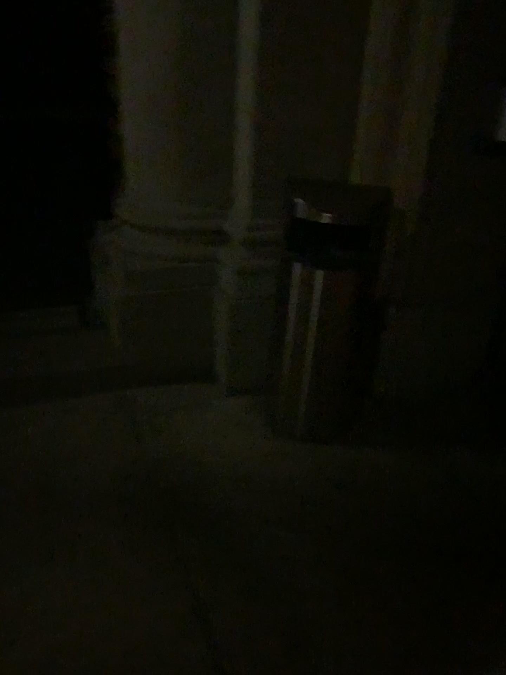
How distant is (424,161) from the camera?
2326mm

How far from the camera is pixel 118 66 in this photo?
7.71ft

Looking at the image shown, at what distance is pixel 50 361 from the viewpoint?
8.61 feet

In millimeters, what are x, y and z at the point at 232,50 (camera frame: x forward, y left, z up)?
(2273, 81, 1131)

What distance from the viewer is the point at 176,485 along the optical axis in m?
2.11

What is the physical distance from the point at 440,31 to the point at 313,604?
204 centimetres

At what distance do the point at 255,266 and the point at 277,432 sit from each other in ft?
2.37

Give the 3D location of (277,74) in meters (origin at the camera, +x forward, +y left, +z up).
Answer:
(2.29, -0.10, 1.04)

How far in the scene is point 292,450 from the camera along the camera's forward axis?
7.68 ft

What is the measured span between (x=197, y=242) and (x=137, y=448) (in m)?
0.97

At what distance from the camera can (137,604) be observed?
5.42 feet

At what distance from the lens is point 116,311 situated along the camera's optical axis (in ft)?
8.28

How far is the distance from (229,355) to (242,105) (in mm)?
1093

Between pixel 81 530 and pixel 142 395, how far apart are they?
0.82m

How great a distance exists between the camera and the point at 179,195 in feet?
8.34

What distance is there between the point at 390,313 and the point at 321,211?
786mm

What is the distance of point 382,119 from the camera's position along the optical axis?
229 cm

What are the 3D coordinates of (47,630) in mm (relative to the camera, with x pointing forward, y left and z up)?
(1565, 569, -835)
